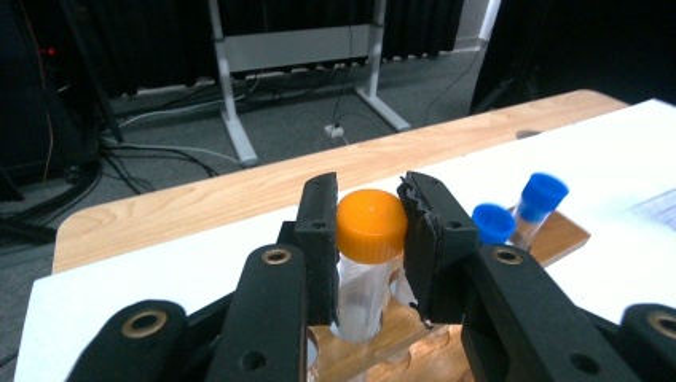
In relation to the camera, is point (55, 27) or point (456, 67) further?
point (456, 67)

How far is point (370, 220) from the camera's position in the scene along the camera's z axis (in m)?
0.09

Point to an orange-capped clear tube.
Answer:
(369, 231)

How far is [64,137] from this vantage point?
1119 mm

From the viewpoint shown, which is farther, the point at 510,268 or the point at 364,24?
the point at 364,24

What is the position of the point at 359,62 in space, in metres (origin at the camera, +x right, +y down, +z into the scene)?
(0.139, -0.841, 2.253)

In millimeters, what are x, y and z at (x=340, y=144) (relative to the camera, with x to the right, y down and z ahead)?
(10, -213, 1548)

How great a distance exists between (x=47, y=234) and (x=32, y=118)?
14.06 inches

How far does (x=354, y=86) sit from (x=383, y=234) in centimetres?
204.0

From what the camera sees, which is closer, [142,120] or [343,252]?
[343,252]

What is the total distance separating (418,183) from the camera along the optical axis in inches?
3.76

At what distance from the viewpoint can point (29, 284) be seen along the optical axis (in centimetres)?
95.6

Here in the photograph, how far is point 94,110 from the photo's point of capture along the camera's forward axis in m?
1.30

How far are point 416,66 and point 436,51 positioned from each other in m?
0.22

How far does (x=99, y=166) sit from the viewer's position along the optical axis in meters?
1.34

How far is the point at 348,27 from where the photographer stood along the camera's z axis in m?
1.64

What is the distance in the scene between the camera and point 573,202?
33.7 centimetres

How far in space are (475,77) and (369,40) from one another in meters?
0.91
